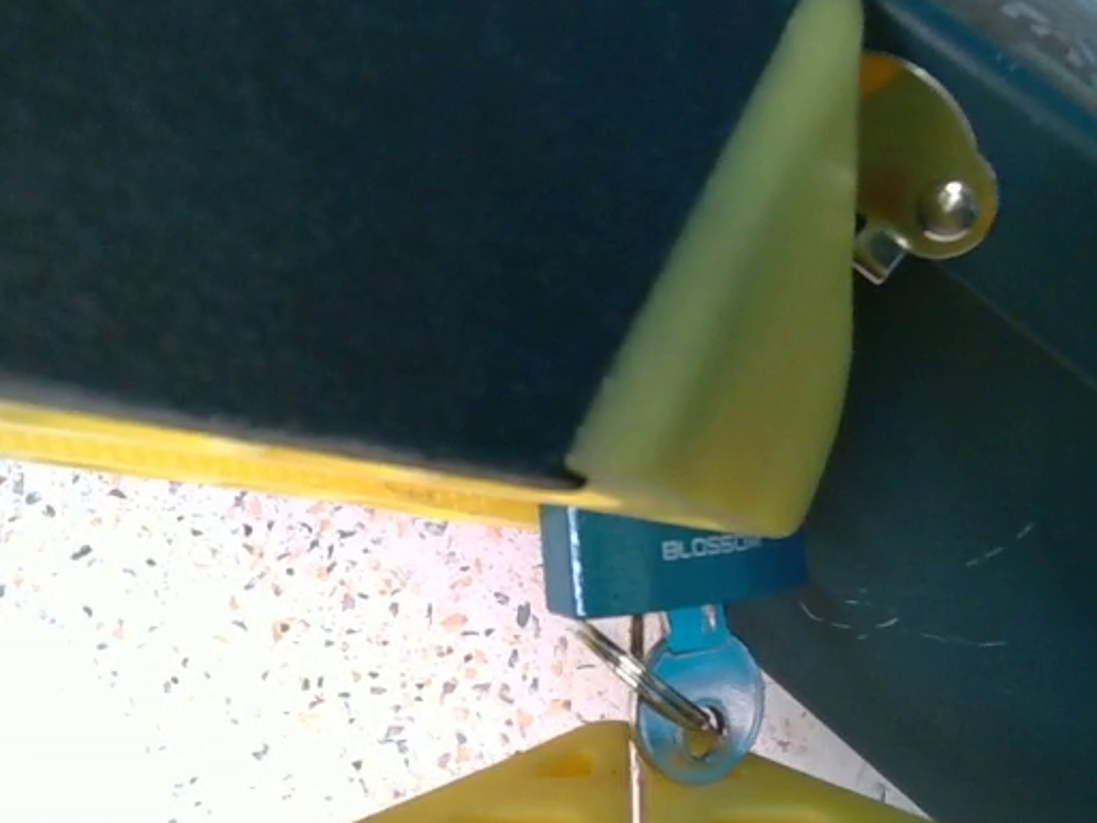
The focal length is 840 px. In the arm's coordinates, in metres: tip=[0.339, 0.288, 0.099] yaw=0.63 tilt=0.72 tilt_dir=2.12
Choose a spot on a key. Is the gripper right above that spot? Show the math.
Key: at (700, 704)
Spot straight below the gripper: (608, 722)
Error right in the picture ≈ 0.004 m
Error up in the picture ≈ 0.008 m
Picture right, in the arm's axes = (cos(yaw), sin(yaw)) = (cos(0.63), sin(0.63)) = (0.808, 0.589)
Picture up, in the arm's axes = (-sin(yaw), cos(yaw)) = (-0.589, 0.808)
Move = error right × picture right + error up × picture up = 0.004 × (0.808, 0.589) + 0.008 × (-0.589, 0.808) = (-0.001, 0.009) m
Goal = tip + move = (0.339, 0.288) + (-0.001, 0.009) = (0.338, 0.297) m
Distance to move = √((-0.001)² + 0.009²) = 0.009 m
Lined up (within 0.02 m)? 0.009 < 0.02, so yes
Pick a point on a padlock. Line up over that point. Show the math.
Padlock: at (668, 556)
Spot straight below the gripper: (608, 722)
Error right in the picture ≈ 0.001 m
Error up in the picture ≈ 0.020 m
Picture right, in the arm's axes = (cos(yaw), sin(yaw)) = (cos(0.63), sin(0.63)) = (0.808, 0.589)
Picture up, in the arm's axes = (-sin(yaw), cos(yaw)) = (-0.589, 0.808)
Move = error right × picture right + error up × picture up = 0.001 × (0.808, 0.589) + 0.020 × (-0.589, 0.808) = (-0.011, 0.017) m
Goal = tip + move = (0.339, 0.288) + (-0.011, 0.017) = (0.328, 0.305) m
Distance to move = √((-0.011)² + 0.017²) = 0.02025 m
Lined up already (within 0.02 m)? 0.02025 ≥ 0.02, so no
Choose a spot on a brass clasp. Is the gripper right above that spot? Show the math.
Brass clasp: at (924, 157)
Spot straight below the gripper: (608, 722)
Error right in the picture ≈ 0.021 m
Error up in the picture ≈ 0.051 m
Picture right, in the arm's axes = (cos(yaw), sin(yaw)) = (cos(0.63), sin(0.63)) = (0.808, 0.589)
Picture up, in the arm's axes = (-sin(yaw), cos(yaw)) = (-0.589, 0.808)
Move = error right × picture right + error up × picture up = 0.021 × (0.808, 0.589) + 0.051 × (-0.589, 0.808) = (-0.013, 0.054) m
Goal = tip + move = (0.339, 0.288) + (-0.013, 0.054) = (0.326, 0.342) m
Distance to move = √((-0.013)² + 0.054²) = 0.056 m
Lined up (within 0.02 m)? 0.056 ≥ 0.02, so no
